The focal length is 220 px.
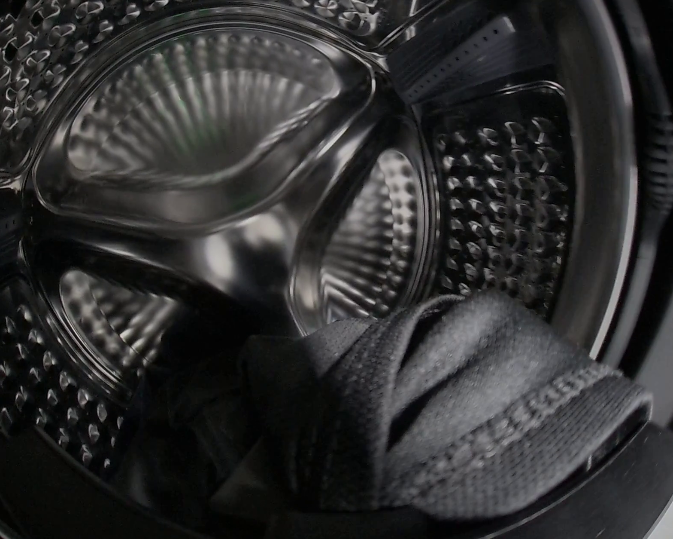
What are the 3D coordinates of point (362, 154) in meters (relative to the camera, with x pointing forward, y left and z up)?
(0.222, -0.028, 0.125)

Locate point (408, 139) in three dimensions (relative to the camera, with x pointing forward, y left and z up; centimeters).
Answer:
(24.6, -9.2, 16.3)

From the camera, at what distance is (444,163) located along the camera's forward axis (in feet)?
0.817

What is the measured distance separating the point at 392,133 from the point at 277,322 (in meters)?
0.247

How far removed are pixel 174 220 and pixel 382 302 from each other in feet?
0.886

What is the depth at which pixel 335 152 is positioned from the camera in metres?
0.203

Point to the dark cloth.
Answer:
(455, 413)

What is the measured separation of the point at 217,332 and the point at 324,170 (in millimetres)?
190

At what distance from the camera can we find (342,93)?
0.198 m

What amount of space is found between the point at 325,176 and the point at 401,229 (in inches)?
5.61

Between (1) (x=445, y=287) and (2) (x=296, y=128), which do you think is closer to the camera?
(2) (x=296, y=128)

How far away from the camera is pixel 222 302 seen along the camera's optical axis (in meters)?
0.196

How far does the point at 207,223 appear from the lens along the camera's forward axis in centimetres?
17.3

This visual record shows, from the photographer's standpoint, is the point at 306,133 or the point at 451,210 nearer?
the point at 306,133

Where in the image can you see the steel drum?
[207, 122]

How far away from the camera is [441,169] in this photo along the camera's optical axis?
10.13 inches

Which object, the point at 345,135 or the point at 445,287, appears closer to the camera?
the point at 345,135

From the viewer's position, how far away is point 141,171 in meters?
0.143

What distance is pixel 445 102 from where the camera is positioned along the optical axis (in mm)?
189
